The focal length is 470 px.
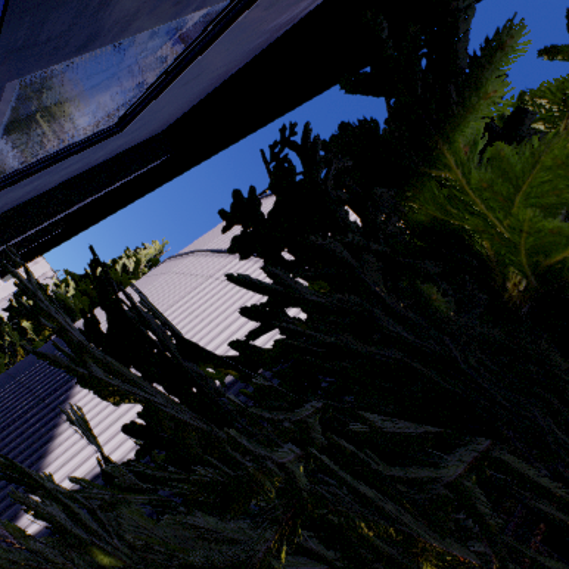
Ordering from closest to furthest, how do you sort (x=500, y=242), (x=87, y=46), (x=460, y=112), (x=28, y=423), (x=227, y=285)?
(x=460, y=112), (x=500, y=242), (x=87, y=46), (x=28, y=423), (x=227, y=285)

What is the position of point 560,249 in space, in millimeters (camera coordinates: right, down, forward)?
(872, -98, 1572)

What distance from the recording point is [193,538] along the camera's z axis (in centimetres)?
272

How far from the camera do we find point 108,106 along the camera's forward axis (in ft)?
19.6

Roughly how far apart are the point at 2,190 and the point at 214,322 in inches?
139

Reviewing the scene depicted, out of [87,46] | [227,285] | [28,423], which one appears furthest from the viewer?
[227,285]

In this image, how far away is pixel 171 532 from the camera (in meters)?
2.67

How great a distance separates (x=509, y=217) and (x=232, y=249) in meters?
2.72

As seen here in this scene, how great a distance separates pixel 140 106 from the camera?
22.3 ft

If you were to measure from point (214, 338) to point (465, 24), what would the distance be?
6207 millimetres

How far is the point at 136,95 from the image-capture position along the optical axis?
6.26 m

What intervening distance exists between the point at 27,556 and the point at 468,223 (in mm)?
1926

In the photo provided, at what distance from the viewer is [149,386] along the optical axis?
3.07 metres

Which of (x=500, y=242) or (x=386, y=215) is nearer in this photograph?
(x=500, y=242)

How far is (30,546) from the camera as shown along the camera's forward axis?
1558 millimetres

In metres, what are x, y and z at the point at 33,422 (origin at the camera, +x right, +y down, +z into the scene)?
(-3.67, 2.03, 6.50)

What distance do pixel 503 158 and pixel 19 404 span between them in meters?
7.68

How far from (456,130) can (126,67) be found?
4134 mm

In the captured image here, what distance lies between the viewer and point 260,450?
79.0 inches

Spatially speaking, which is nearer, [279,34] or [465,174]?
[465,174]

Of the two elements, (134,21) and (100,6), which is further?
(134,21)

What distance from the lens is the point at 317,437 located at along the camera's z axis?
9.48 ft

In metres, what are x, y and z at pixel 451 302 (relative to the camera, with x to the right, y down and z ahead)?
(0.76, 0.10, 2.20)
